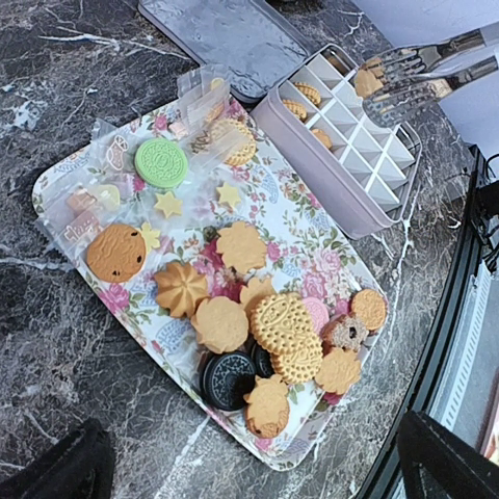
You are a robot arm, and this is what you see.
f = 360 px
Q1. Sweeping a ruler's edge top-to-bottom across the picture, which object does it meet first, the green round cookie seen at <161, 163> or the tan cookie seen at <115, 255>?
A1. The green round cookie.

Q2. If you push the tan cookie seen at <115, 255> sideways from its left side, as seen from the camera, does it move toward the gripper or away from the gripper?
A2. Toward the gripper.

